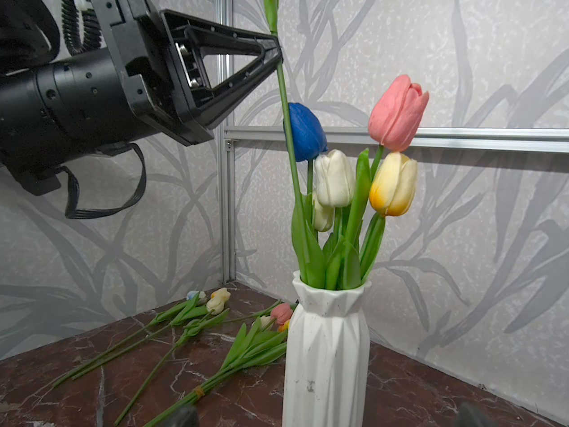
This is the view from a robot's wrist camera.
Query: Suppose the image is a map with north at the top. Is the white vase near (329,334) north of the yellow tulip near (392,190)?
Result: No.
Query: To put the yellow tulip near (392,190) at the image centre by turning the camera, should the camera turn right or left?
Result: Right.
